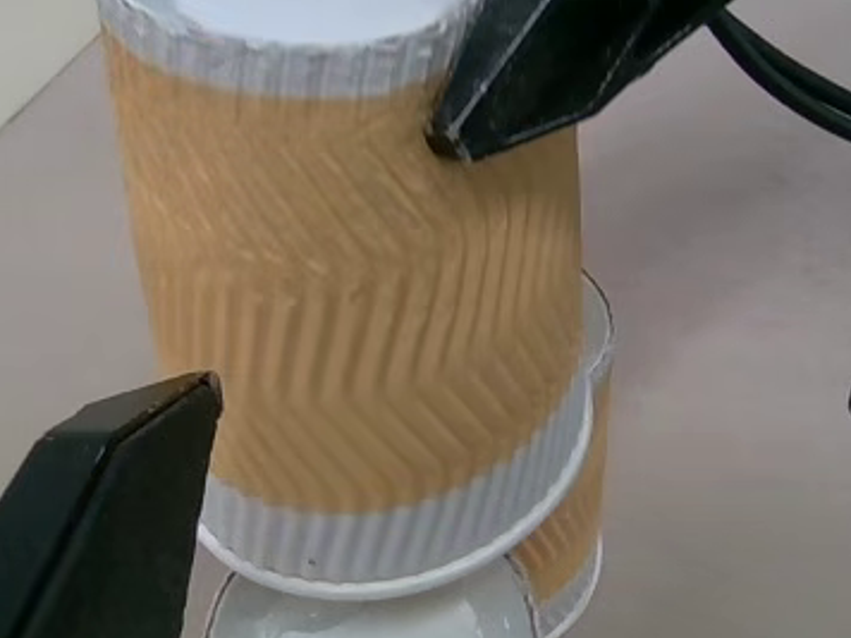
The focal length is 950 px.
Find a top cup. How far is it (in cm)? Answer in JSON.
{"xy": [376, 295], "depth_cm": 10.7}
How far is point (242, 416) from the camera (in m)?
0.120
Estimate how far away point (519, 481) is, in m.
0.136
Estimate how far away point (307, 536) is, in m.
0.129
